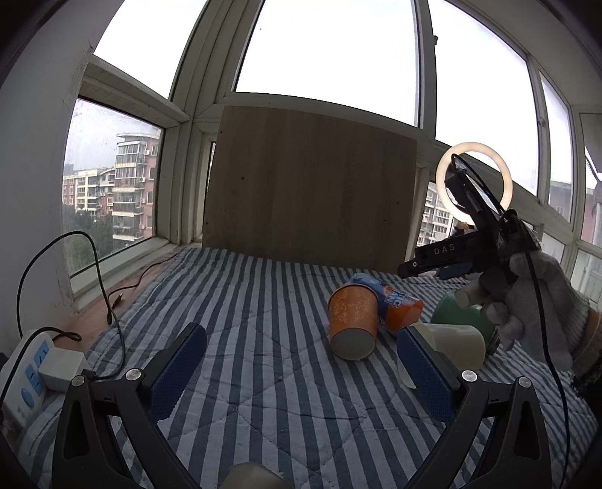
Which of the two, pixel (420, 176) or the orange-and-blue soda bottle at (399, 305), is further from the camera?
Pixel (420, 176).
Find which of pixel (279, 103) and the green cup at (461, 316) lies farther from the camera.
Pixel (279, 103) sits farther back.
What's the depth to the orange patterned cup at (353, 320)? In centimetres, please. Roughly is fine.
Roughly 25 centimeters from the viewpoint.
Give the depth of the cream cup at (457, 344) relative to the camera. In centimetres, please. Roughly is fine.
19 centimeters, roughly.
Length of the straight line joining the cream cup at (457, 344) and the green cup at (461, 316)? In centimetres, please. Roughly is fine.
roughly 11 centimeters
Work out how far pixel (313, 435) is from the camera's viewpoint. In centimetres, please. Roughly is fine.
Maybe 15 centimeters.
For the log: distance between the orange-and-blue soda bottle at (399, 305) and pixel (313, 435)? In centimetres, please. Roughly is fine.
Just about 21 centimeters.
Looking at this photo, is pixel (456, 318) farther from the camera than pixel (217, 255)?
no
